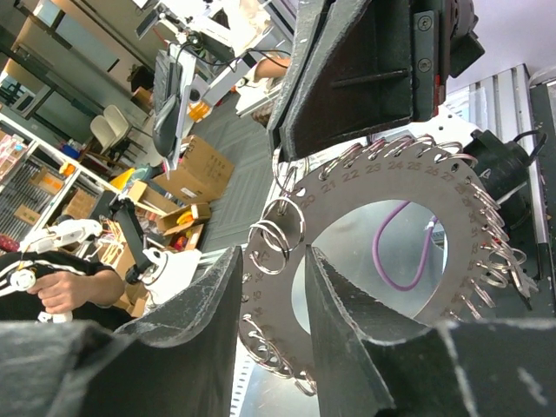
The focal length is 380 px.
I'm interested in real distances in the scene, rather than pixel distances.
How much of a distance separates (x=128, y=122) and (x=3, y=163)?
9.542 ft

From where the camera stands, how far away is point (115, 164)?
552.3 centimetres

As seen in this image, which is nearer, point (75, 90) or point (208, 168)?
point (208, 168)

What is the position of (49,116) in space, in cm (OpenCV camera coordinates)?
(-318.9, -128.3, 520.4)

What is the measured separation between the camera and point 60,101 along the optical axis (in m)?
5.30

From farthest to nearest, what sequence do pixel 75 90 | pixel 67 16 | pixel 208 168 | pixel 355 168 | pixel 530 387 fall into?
pixel 75 90 > pixel 67 16 > pixel 208 168 > pixel 355 168 > pixel 530 387

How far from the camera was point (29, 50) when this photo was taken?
4.97 metres

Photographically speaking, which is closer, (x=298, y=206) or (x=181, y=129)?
(x=298, y=206)

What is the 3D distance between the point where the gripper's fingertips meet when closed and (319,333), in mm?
61

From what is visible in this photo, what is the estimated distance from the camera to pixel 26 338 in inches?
1.32

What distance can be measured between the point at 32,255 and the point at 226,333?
2.917 feet

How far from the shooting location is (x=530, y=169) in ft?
1.73

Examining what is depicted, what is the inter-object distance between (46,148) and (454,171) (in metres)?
3.81

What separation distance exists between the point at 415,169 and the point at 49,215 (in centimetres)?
355.5

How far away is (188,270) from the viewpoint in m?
0.96

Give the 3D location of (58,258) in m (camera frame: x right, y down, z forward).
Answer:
(-0.498, 0.114, 0.845)

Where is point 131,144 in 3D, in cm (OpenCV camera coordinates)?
(-223.4, -97.6, 571.1)

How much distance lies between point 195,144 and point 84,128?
3.30 m

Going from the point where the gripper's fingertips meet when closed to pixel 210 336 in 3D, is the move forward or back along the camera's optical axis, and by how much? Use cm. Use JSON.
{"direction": "back", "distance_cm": 7.6}

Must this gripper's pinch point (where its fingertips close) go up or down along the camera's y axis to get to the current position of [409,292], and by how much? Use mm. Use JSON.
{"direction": "down", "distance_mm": 106}

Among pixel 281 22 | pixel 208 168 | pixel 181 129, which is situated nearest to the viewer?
pixel 181 129

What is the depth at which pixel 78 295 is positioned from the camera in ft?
2.70

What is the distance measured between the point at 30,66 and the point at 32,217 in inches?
117.39

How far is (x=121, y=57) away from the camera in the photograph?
545.5 centimetres

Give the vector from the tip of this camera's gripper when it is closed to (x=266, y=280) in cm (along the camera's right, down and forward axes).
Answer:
(-0.3, 1.3, 1.2)

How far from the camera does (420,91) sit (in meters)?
0.18

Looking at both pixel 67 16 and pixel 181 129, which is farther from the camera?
pixel 67 16
